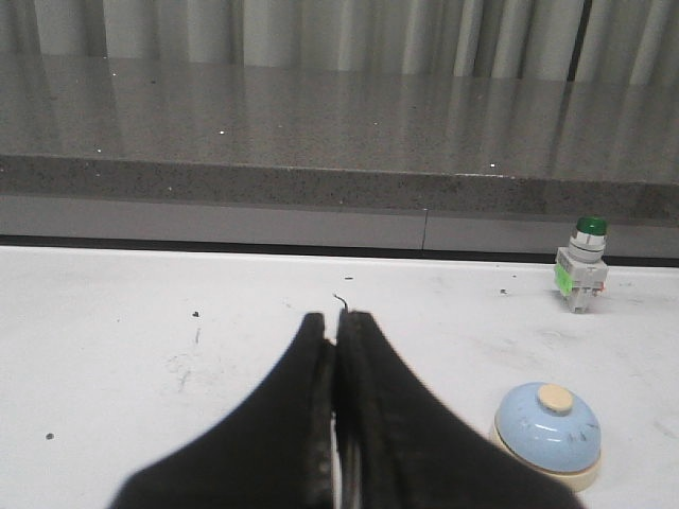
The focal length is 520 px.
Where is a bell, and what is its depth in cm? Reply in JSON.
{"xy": [549, 435], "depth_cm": 29.5}
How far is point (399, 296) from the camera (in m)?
0.477
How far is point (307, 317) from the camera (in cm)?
12.0
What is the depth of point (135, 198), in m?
0.512
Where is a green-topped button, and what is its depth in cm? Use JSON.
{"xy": [582, 263], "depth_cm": 44.6}
